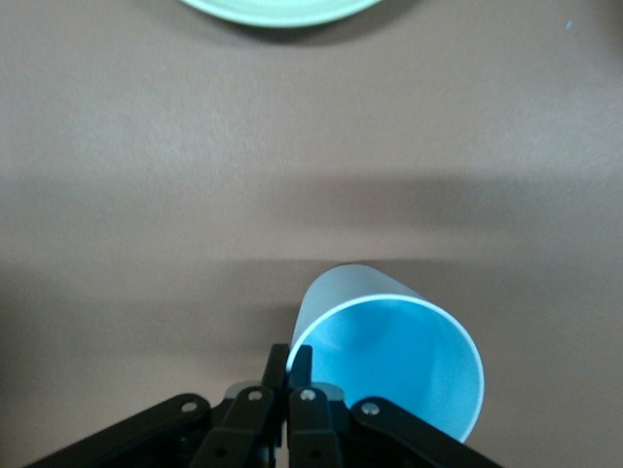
The depth of the held cup @ <389, 362> exceeds that of point <142, 439> by 0.107 metres.
Between the held cup @ <389, 362> and point <546, 282>, the distance is 0.109 metres.
Point <321, 383> has a depth from the camera of 0.140 metres.
Point <572, 91> appears at a camera distance of 0.205 metres.
In camera coordinates, point <149, 143> has a depth of 0.214 metres.
The distance from the camera to point <405, 236> comes out to 0.221 metres.
The camera is separated from point <546, 282> by 0.225 metres.
